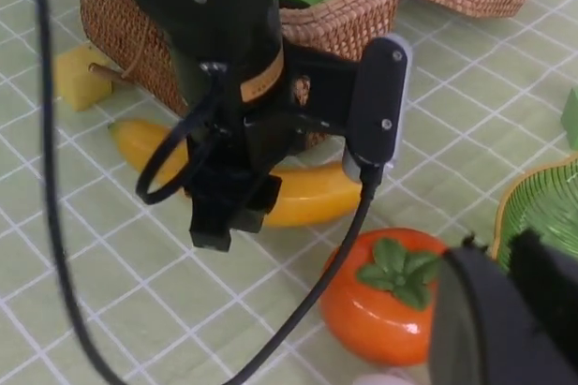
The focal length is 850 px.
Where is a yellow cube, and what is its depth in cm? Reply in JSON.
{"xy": [82, 87], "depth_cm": 67.7}
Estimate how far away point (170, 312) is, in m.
0.541
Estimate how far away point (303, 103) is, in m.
0.455
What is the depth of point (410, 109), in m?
0.683
